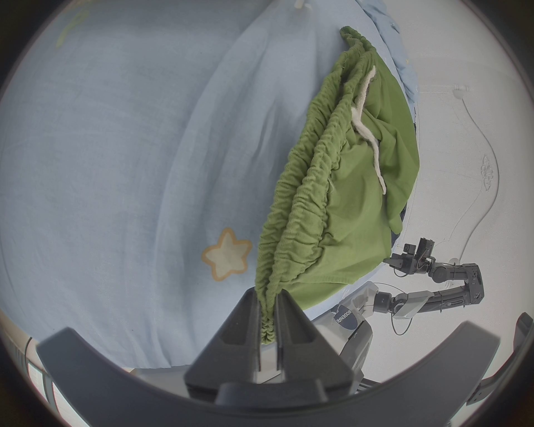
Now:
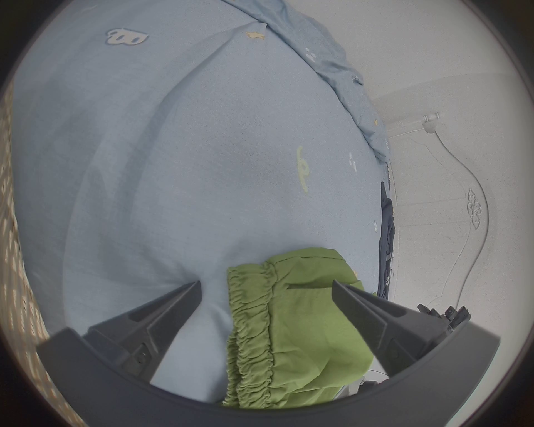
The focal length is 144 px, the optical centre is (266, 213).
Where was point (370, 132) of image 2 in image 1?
[401, 66]
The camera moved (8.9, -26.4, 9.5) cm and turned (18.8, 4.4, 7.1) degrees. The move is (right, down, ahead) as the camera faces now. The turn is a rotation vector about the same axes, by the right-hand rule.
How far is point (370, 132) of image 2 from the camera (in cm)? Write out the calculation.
In image 1: (401, 66)
Lens distortion: too large to triangulate
Depth by eye ≈ 42.3 cm
